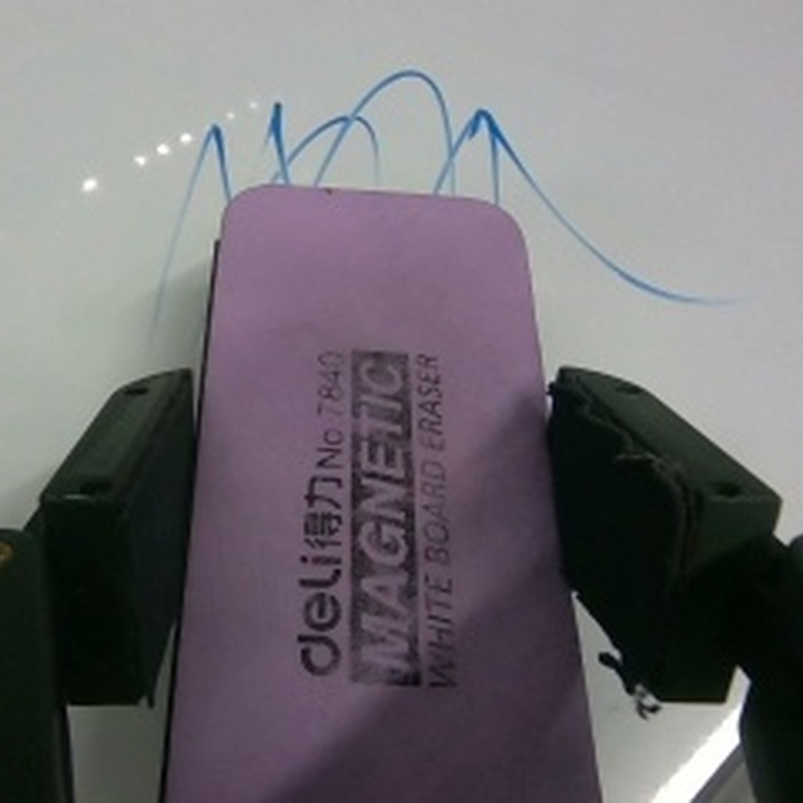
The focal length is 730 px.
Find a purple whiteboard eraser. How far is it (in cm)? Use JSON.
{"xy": [379, 684], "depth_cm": 7.7}
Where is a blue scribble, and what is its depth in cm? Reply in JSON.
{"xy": [483, 125], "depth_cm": 17.2}
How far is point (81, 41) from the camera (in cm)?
17.5
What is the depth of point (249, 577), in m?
0.081
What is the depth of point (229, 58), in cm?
17.6
